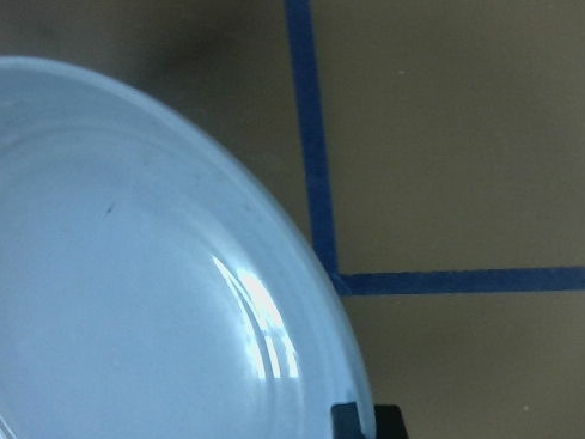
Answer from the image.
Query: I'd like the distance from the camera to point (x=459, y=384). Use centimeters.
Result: 22.9 cm
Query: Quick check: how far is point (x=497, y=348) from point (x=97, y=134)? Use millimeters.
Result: 171 mm
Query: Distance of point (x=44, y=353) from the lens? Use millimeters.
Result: 208 mm
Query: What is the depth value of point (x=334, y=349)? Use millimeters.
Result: 158 mm
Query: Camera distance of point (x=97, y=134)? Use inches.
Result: 7.1 in
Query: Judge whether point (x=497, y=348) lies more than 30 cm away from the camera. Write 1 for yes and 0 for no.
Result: 0
